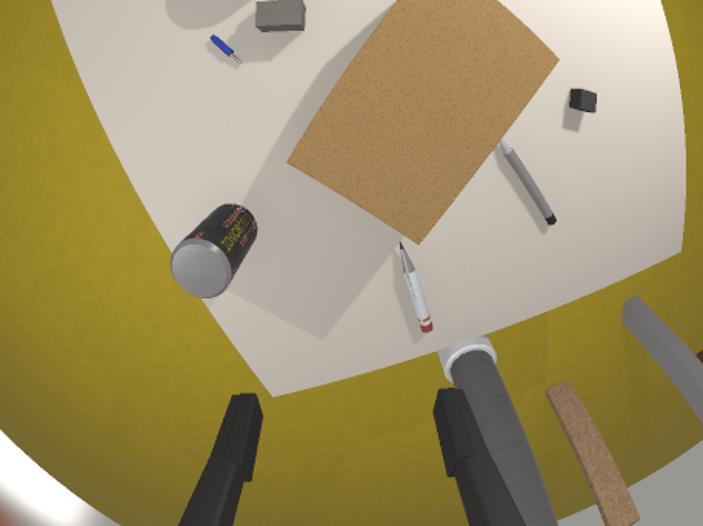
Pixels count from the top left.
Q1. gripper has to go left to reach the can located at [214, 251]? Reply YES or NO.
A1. YES

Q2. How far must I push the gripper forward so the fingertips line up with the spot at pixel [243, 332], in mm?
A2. I'd say 308 millimeters.

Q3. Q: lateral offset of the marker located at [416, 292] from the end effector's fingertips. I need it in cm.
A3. Close to 9.8 centimeters to the right.

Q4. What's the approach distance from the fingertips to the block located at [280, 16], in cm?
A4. Approximately 28.2 centimeters.

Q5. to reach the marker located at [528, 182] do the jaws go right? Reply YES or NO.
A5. YES

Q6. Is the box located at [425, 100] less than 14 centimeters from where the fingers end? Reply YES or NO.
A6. NO

